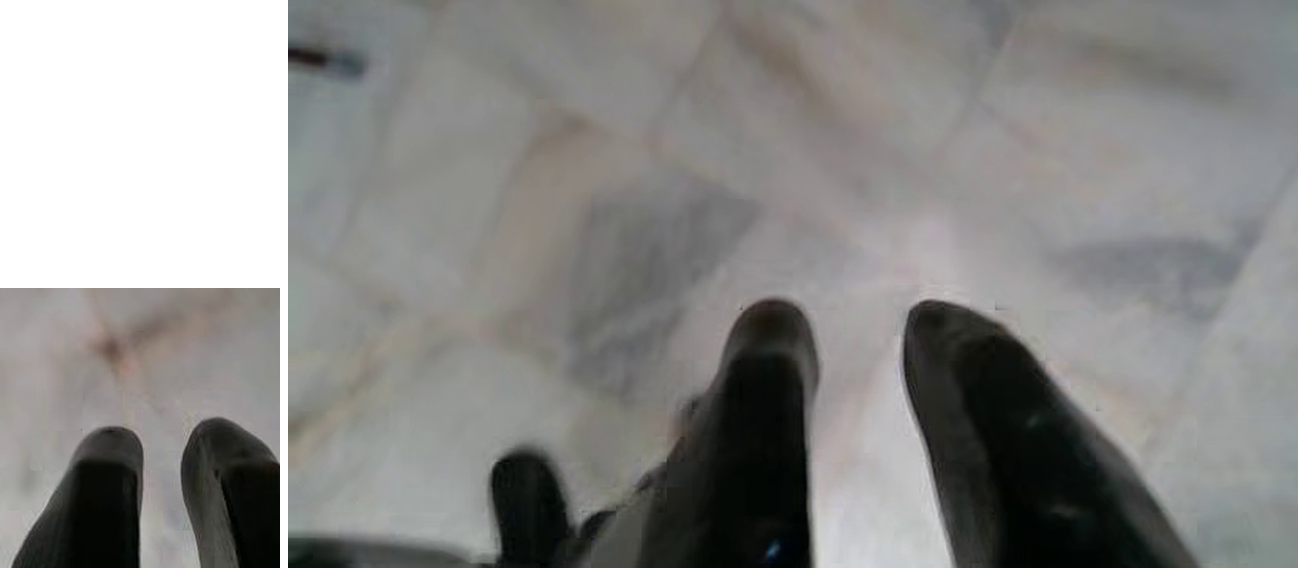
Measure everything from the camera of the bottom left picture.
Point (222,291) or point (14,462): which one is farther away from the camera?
point (14,462)
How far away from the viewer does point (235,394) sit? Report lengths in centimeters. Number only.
64.8
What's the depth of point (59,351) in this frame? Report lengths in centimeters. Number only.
69.3
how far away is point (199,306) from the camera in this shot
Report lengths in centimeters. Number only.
63.8
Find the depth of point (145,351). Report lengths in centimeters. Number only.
66.0
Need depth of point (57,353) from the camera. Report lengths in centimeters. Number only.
69.4
